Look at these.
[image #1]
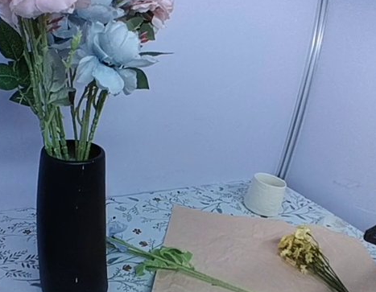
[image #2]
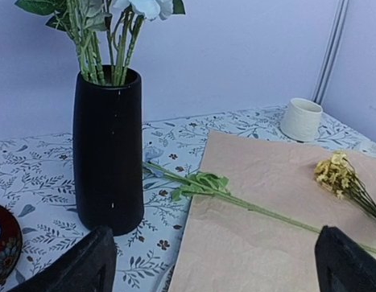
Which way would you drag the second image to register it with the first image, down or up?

down

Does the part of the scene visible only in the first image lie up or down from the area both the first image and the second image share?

up

